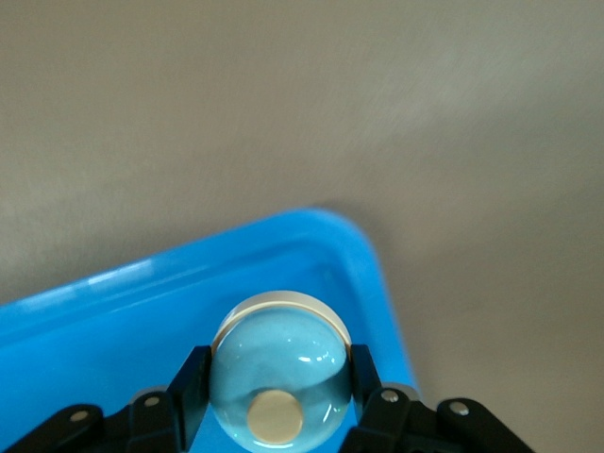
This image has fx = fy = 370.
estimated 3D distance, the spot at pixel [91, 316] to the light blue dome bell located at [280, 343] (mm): 131
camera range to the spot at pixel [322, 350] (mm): 136
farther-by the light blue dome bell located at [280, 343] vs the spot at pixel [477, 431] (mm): 39
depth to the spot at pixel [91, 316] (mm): 203
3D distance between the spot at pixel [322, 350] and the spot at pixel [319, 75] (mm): 144
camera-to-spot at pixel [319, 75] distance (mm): 200
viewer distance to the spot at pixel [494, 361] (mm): 223
